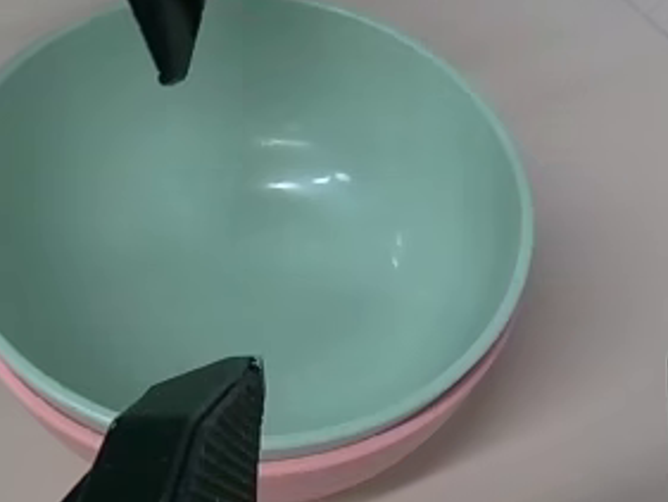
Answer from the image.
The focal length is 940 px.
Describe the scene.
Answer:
A pale green bowl sits nested inside a pink bowl on a light, plain surface. The green bowl looks empty, with a few shiny reflections inside. Two dark gripper fingers reach into view, one from the top and one from the bottom.
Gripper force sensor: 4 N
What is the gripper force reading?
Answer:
4 N
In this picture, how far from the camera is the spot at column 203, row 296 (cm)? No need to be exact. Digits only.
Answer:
27
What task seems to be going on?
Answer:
The gripper seems to be stacking or unstacking bowls.
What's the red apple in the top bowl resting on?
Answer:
There is no apple; the top bowl looks empty.
